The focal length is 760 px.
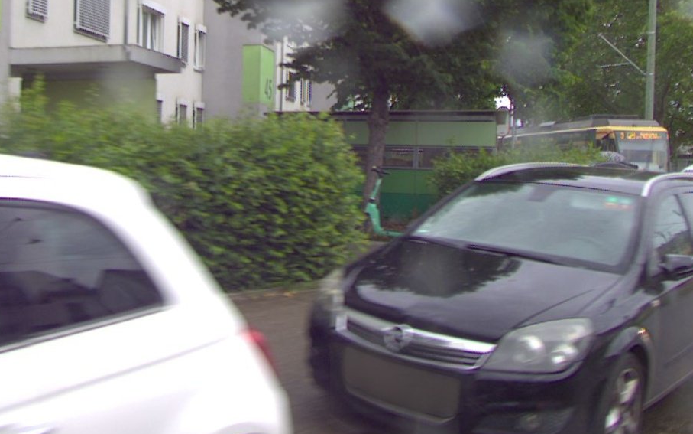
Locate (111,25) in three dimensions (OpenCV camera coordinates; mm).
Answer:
(-6449, -5076, 19969)

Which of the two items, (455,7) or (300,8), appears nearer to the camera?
(300,8)

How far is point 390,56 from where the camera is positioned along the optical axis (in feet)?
42.5

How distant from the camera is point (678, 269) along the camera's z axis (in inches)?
185

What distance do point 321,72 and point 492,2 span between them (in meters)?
3.12

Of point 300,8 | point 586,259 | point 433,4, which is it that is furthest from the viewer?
point 433,4

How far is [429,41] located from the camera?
13.8 metres

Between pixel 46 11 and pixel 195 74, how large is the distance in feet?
32.2

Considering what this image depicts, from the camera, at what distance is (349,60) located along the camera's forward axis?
13863mm

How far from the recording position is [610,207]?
5289mm

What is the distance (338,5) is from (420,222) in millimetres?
8278

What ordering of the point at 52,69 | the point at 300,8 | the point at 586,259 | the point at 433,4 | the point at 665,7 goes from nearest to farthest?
the point at 586,259 < the point at 300,8 < the point at 52,69 < the point at 433,4 < the point at 665,7

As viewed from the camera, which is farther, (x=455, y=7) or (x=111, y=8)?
(x=111, y=8)

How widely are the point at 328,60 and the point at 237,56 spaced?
14319 millimetres

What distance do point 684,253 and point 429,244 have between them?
1421mm

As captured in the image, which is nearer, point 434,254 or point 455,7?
point 434,254

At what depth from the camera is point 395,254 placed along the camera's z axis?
4.87m

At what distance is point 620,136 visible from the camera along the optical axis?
3066cm

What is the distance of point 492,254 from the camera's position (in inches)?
184

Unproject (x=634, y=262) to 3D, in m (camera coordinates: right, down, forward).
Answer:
(1.55, 0.23, 4.63)

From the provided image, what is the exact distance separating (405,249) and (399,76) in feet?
31.5

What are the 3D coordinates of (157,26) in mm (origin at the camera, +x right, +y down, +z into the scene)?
(-5945, -5840, 23284)

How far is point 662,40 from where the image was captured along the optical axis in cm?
3700
